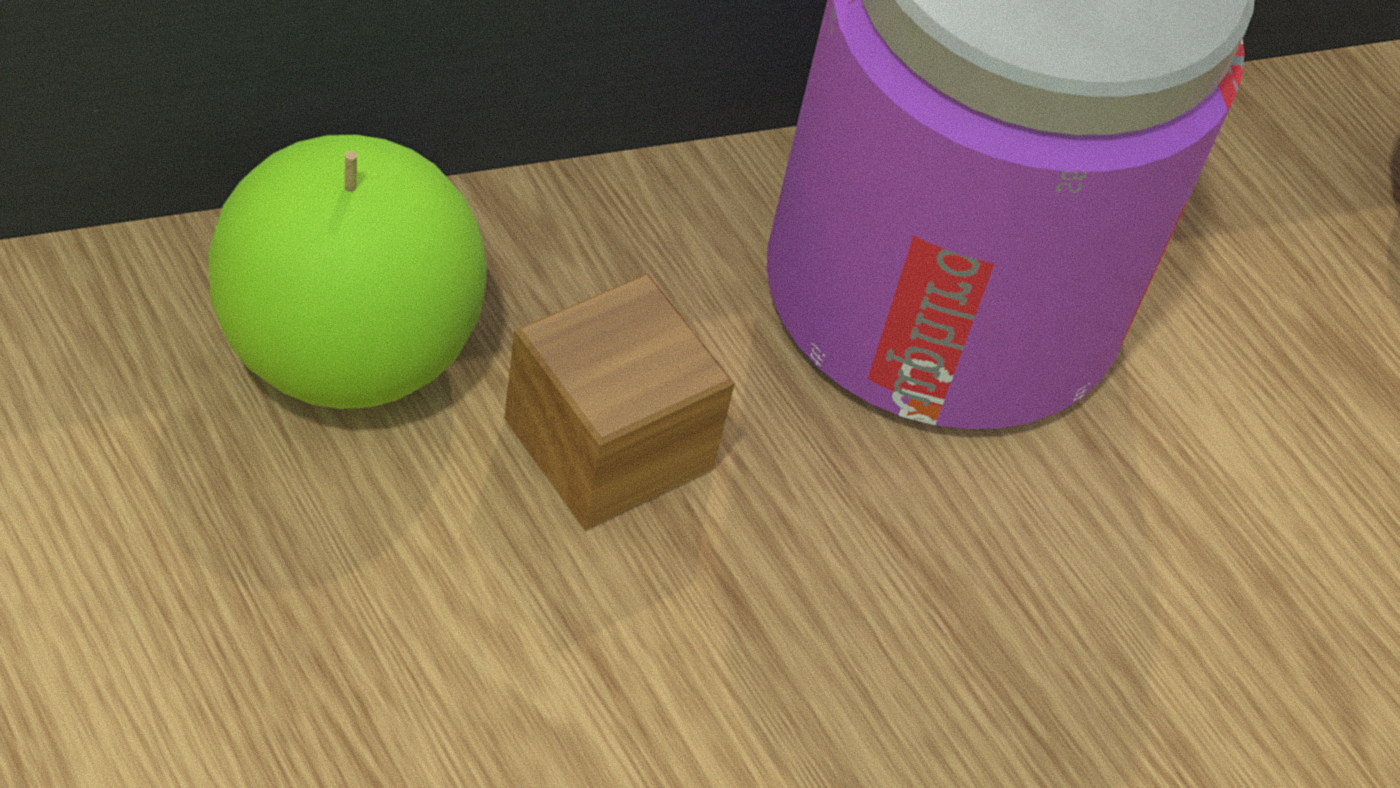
The point at (332, 139) appears at a camera distance of 0.504 m.
The block at (616, 400) appears at a camera distance of 0.494 m.
The point at (715, 428) appears at a camera distance of 0.513 m.
The point at (1301, 289) appears at a camera distance of 0.586 m.
